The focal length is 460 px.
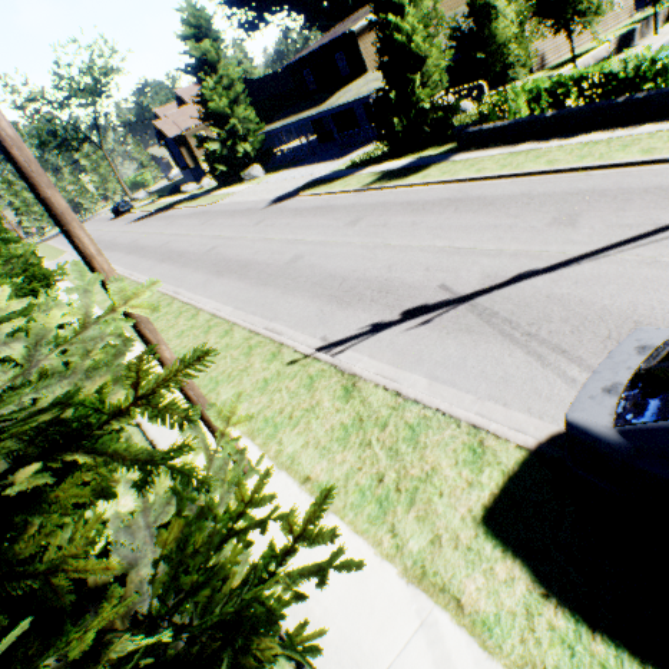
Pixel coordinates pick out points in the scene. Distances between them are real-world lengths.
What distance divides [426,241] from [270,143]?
5343cm

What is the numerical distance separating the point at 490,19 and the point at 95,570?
2073cm

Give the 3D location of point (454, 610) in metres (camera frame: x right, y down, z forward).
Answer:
(1.09, 2.45, 4.08)

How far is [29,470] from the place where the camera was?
8.22 ft

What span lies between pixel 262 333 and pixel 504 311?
567 centimetres

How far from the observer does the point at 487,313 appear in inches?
311

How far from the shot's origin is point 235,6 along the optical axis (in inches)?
2357

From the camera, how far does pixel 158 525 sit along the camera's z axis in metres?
3.02

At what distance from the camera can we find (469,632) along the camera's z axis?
390cm

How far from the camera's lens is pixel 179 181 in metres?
80.3

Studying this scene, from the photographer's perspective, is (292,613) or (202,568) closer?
(202,568)

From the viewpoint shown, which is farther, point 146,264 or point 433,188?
point 146,264

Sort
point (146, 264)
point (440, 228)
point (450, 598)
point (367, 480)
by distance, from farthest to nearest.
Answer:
point (146, 264) > point (440, 228) > point (367, 480) > point (450, 598)

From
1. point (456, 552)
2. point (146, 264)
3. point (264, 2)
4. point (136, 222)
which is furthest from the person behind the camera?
point (264, 2)

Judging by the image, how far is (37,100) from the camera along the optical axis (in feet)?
211

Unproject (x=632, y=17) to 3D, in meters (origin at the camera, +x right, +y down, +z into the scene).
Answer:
(24.35, -25.90, 34.16)

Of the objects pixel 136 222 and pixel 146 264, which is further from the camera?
pixel 136 222

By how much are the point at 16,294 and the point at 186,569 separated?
190 centimetres

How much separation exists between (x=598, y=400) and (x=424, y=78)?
22.7 meters

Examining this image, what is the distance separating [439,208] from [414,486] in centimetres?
1035

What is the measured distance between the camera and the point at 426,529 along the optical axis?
16.0 feet

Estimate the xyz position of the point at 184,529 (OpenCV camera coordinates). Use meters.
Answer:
(-0.88, 1.16, 2.89)

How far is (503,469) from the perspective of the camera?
503cm
